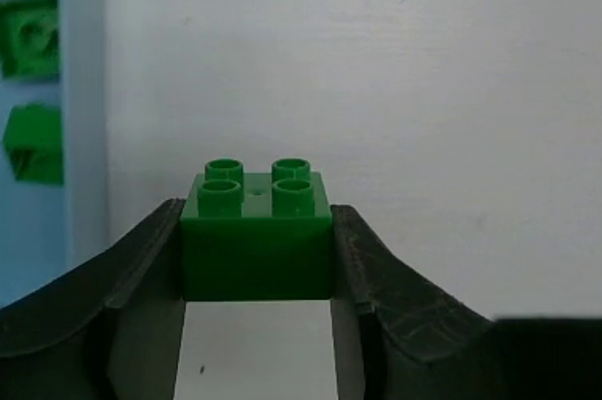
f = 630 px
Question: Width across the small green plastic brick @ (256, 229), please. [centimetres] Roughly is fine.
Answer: 3 centimetres

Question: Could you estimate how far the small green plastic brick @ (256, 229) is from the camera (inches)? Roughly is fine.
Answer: 5 inches

